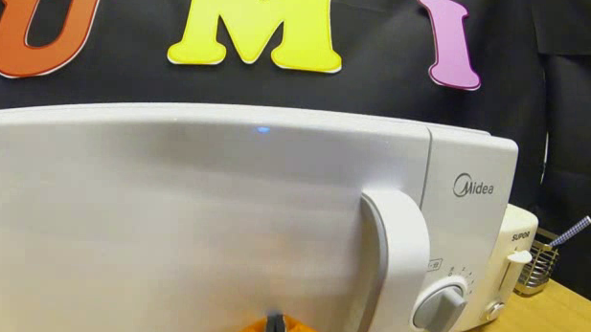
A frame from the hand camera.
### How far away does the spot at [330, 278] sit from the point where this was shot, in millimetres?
127

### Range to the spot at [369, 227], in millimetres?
120

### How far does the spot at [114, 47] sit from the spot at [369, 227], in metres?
0.565

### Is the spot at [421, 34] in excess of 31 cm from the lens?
yes

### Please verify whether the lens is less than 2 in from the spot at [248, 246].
no

